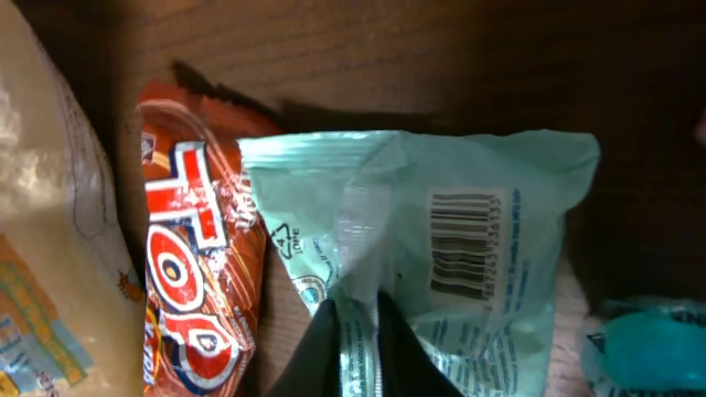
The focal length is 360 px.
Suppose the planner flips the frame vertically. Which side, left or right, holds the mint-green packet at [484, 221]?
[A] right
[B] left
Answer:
A
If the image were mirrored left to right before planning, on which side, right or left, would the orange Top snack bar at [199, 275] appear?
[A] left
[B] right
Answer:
B
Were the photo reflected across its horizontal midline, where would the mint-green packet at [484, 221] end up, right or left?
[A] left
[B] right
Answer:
B
